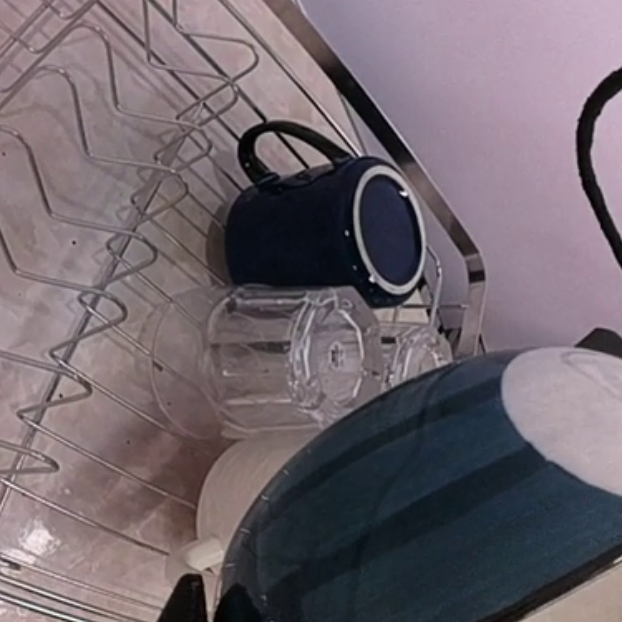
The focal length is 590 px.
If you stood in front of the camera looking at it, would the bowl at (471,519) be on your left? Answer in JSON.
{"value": "yes"}

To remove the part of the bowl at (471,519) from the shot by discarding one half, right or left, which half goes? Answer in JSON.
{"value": "right"}

